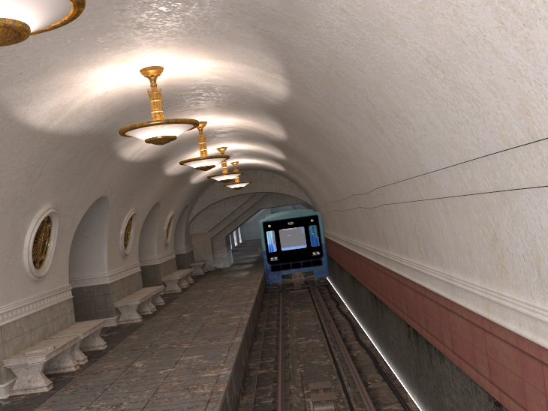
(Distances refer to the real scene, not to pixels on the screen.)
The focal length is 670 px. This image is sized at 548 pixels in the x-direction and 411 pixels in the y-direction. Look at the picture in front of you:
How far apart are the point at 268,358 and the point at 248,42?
895 cm

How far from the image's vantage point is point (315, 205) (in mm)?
25701

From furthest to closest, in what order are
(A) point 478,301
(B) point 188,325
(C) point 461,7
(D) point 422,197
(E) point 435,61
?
(B) point 188,325, (D) point 422,197, (A) point 478,301, (E) point 435,61, (C) point 461,7

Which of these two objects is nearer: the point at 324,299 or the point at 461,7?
the point at 461,7

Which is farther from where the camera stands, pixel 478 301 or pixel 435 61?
pixel 478 301

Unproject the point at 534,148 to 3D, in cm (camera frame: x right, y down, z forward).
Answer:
(133, -29, 346)

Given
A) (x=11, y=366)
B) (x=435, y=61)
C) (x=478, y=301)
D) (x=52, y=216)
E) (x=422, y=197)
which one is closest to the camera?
(x=435, y=61)

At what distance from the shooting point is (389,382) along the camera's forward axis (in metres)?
10.9

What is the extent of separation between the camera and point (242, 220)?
29.9 metres

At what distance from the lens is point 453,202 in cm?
550

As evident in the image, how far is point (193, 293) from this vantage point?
1991 cm

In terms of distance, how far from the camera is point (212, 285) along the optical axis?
2182cm

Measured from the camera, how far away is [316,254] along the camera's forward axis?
22.7 m

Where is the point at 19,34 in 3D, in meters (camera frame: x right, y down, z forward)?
(-1.33, -0.90, 3.46)

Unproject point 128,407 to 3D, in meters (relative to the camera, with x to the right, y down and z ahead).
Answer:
(-1.69, 2.35, 7.63)

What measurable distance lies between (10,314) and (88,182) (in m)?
3.26

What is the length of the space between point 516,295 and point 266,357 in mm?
10341

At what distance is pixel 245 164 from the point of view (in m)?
24.3

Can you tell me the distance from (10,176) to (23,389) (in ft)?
9.67

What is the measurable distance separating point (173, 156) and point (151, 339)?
5.38 metres

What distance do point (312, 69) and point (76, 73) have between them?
2.79 m

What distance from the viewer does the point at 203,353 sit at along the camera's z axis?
10326 mm

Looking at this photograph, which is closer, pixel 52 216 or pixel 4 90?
pixel 4 90
